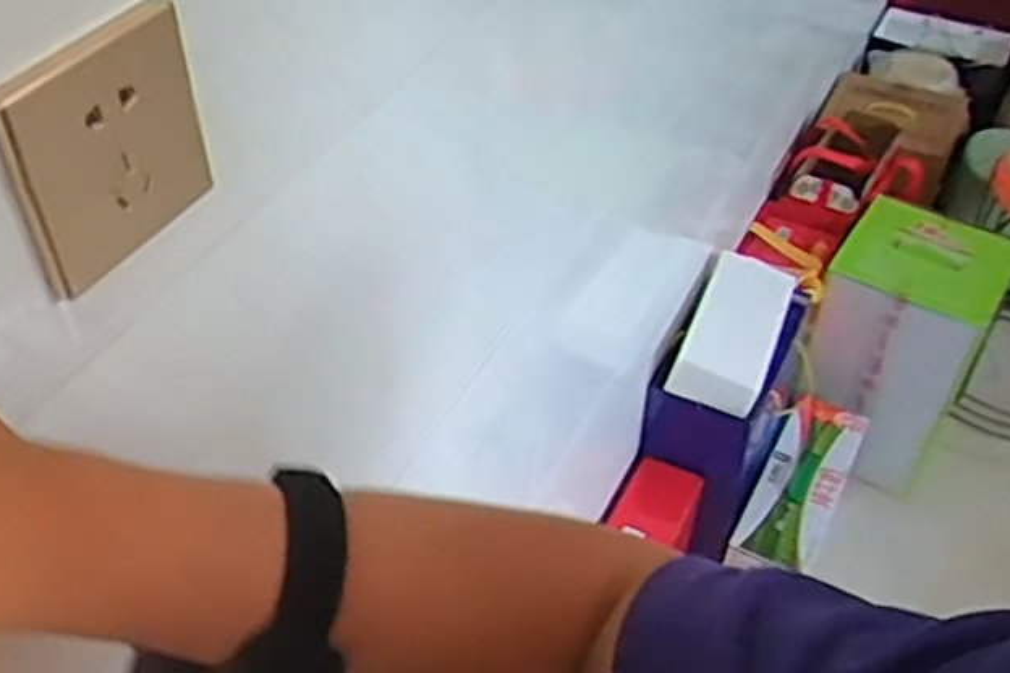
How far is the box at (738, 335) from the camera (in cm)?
147.4
